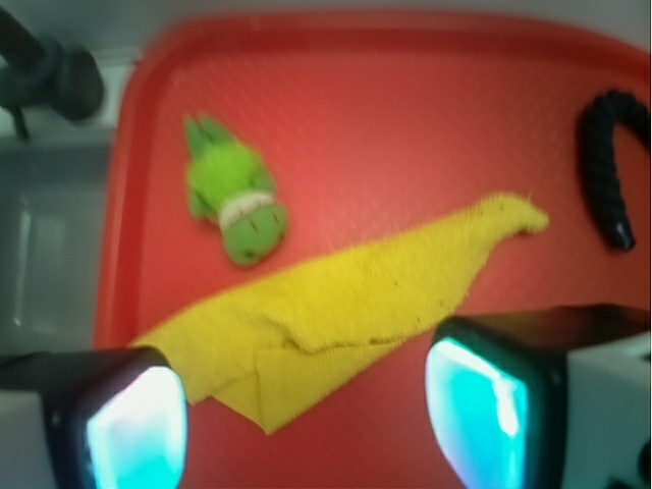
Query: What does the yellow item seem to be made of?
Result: Woven or knitted fabric
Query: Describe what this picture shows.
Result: A robot gripper's two glowing fingertips are above a red tray holding a yellow cloth, a small green toy figure and a curved black object.
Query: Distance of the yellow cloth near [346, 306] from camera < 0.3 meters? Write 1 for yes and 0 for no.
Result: 1
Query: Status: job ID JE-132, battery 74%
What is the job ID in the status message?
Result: JE-132
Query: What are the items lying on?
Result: They are lying on a red tray with a raised rim.
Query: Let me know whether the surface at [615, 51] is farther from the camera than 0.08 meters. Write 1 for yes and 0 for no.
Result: 1
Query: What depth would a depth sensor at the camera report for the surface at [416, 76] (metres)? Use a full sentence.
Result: In camera coordinates, the surface at [416, 76] has a depth of 0.194 meters.
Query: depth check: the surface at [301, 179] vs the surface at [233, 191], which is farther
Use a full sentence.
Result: Between the surface at [301, 179] and the surface at [233, 191], the greater distance from the camera belongs to the surface at [301, 179].
